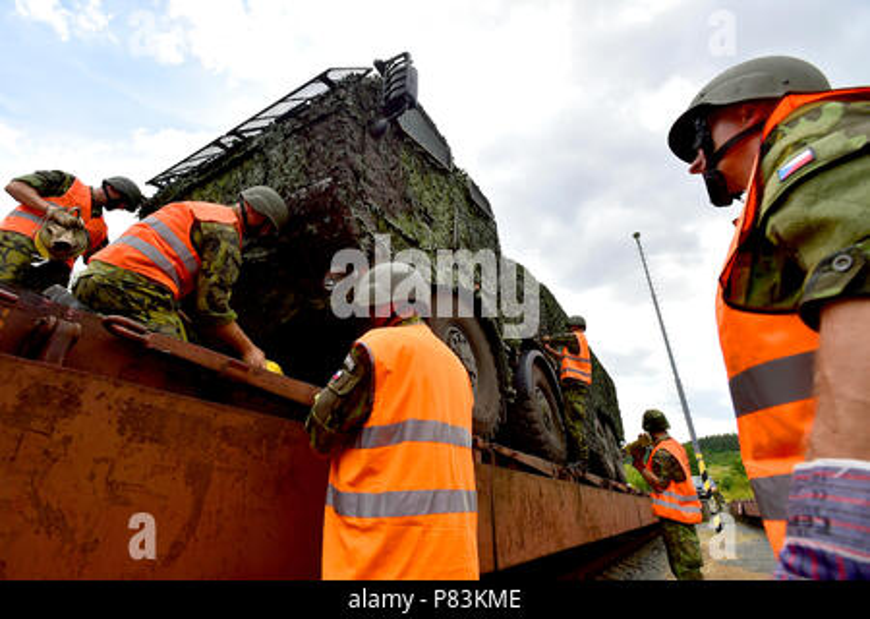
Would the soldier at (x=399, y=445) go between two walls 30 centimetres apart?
no

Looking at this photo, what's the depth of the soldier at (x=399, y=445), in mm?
roughly 1788 millimetres

